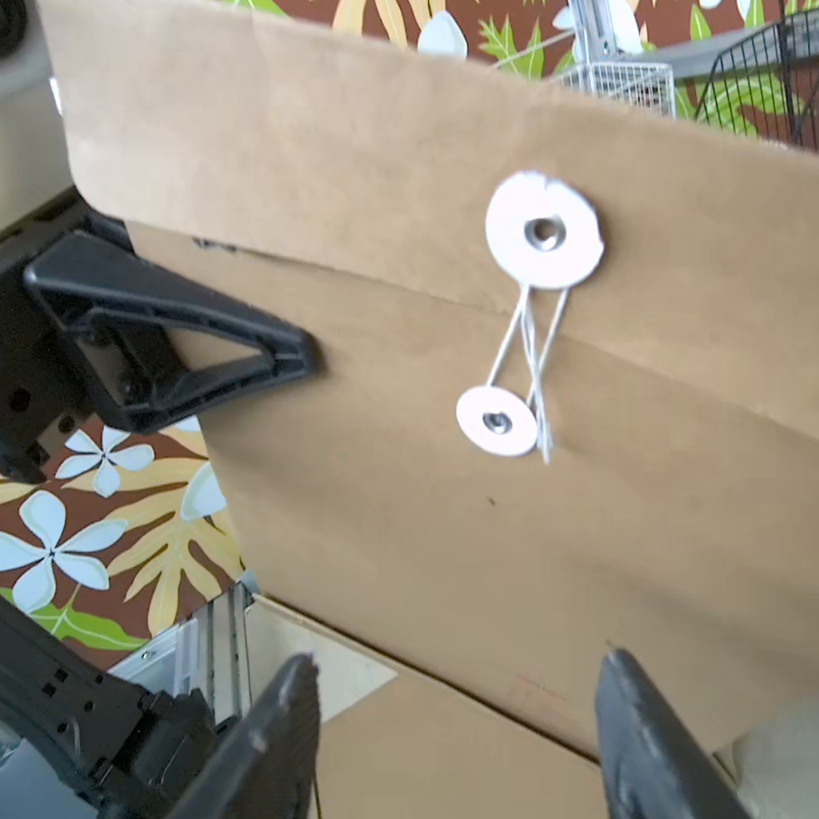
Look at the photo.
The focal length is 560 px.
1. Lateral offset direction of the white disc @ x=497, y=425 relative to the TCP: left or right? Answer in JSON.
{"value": "right"}
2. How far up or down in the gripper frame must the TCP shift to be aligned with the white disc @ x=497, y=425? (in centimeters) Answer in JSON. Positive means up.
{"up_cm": 0.2}
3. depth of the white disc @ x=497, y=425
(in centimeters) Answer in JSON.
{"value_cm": 16.0}
